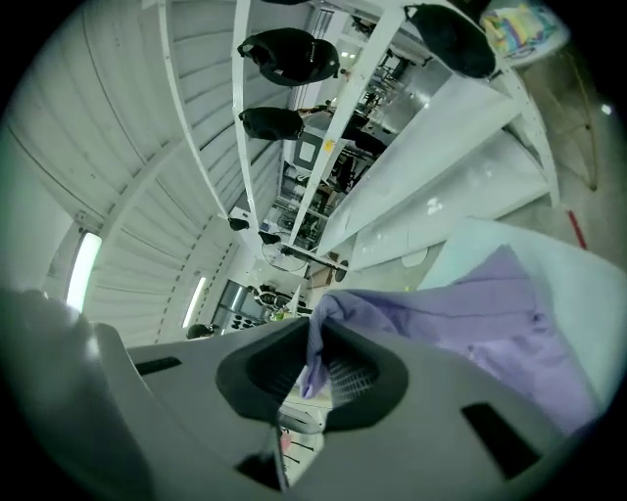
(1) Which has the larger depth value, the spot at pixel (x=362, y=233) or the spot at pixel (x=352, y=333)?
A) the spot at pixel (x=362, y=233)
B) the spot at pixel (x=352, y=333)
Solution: A)
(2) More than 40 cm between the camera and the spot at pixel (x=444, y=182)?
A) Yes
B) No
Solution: A)
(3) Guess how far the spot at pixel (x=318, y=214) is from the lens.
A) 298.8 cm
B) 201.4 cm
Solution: B)
